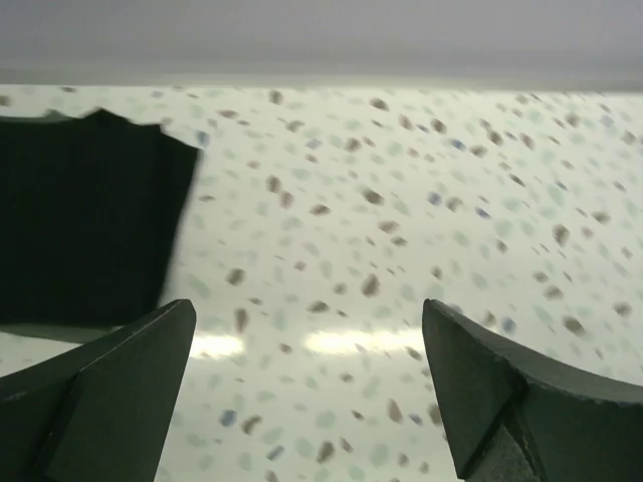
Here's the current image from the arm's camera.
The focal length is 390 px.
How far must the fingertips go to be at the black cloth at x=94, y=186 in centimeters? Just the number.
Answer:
35.2
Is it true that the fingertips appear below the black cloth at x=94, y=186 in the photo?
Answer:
yes
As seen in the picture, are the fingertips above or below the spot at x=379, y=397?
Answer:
above
